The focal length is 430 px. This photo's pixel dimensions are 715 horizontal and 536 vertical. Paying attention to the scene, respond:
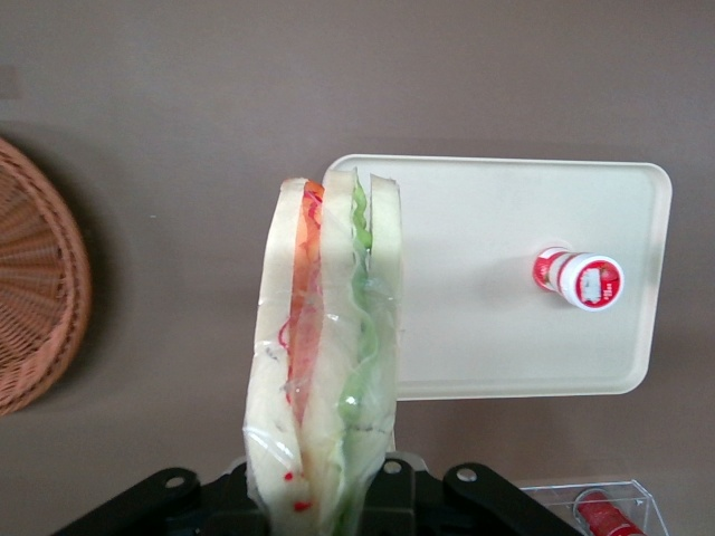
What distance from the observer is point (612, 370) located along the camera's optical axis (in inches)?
19.97

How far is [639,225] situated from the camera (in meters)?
0.477

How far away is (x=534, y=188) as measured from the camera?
0.460 metres

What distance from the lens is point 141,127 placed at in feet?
1.383

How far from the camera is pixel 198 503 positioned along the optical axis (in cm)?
10.8

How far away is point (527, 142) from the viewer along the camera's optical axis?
1.487ft

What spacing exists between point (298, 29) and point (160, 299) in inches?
12.02

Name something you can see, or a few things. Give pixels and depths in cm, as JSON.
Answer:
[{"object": "sandwich", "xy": [325, 357], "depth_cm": 12.3}]

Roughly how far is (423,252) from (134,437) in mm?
376

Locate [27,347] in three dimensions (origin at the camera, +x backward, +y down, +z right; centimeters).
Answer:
(-43.6, 7.4, -33.8)

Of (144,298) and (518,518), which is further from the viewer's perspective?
(144,298)

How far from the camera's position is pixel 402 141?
443 mm

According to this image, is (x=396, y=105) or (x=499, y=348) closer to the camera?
(x=396, y=105)

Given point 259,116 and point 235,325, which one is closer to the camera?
point 259,116

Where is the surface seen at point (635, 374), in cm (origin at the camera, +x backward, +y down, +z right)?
(-50.9, 11.9, 32.5)

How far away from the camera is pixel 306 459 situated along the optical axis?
0.108m

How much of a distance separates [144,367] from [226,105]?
0.287m

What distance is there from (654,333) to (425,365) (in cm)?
27.3
